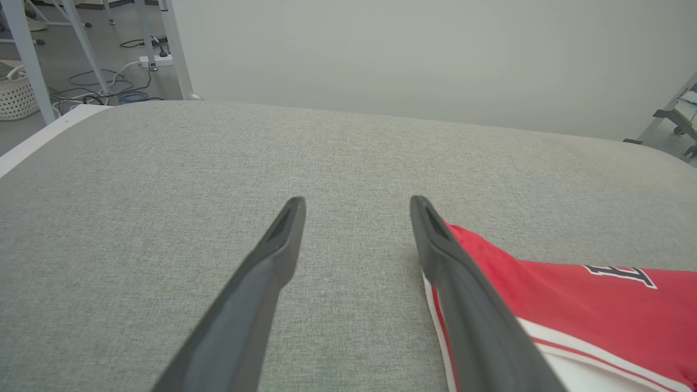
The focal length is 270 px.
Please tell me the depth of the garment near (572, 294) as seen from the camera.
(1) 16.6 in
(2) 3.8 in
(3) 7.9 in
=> 3
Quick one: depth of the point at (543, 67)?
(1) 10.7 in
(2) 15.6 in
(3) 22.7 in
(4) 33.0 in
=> 3
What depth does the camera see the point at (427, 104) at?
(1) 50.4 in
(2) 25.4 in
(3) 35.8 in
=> 2
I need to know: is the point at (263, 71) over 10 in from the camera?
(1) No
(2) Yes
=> 2
